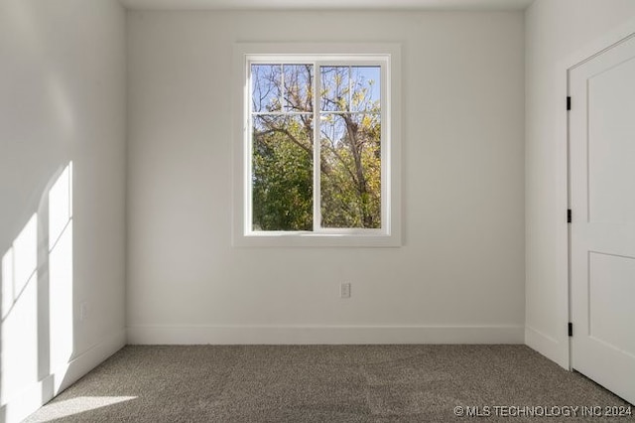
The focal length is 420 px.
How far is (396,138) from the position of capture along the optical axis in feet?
11.1

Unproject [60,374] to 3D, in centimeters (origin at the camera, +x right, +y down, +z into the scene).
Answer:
(-153, 97, 251)

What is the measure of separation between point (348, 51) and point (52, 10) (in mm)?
2019

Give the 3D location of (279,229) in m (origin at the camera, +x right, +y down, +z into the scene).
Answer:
(-0.32, 0.15, 3.50)

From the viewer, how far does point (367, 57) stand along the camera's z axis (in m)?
3.43

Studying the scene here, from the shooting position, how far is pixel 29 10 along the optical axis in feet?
7.36

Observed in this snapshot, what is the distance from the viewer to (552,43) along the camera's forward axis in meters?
3.04

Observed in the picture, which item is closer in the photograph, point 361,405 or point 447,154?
point 361,405

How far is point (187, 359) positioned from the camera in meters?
3.00

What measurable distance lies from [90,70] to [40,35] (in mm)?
514

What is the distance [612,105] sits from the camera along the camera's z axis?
247 cm

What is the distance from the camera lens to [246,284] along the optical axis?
11.1 feet

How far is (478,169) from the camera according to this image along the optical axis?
3383 mm

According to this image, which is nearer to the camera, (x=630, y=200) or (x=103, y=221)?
(x=630, y=200)

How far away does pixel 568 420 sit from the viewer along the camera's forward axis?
217cm

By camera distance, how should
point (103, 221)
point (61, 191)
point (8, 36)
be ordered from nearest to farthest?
1. point (8, 36)
2. point (61, 191)
3. point (103, 221)

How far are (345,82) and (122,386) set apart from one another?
274 centimetres

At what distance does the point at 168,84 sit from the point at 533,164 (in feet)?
9.67

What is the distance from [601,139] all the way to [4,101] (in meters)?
3.29

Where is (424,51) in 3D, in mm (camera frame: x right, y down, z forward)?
(858, -1289, 3396)

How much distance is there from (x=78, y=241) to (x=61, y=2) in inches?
57.3

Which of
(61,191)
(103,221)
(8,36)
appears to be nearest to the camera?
(8,36)
